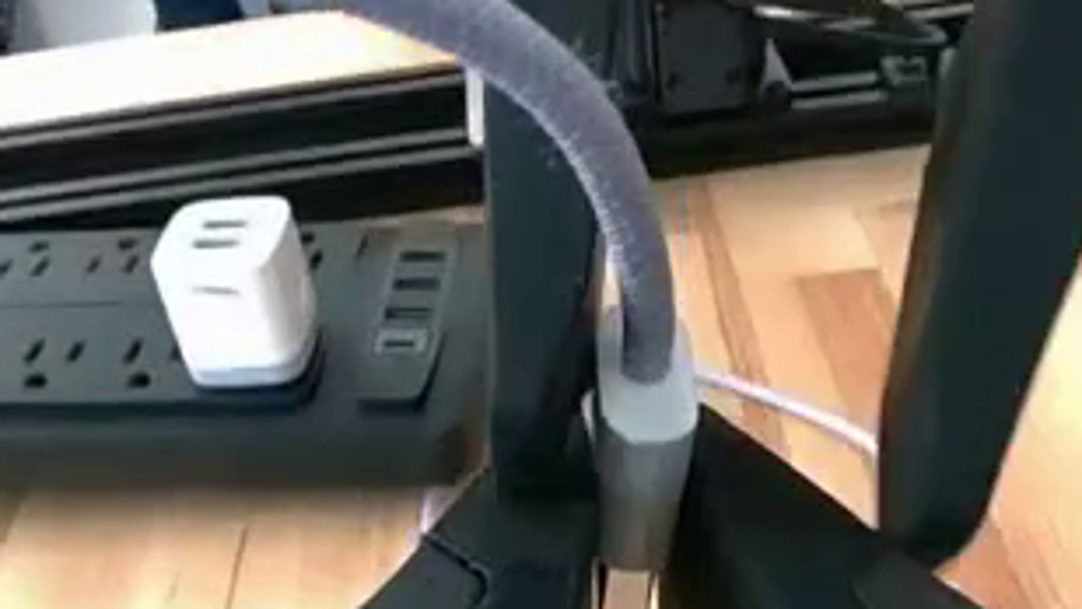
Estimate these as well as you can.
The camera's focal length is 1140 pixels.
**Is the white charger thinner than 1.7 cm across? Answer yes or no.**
no

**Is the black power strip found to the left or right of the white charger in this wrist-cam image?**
left

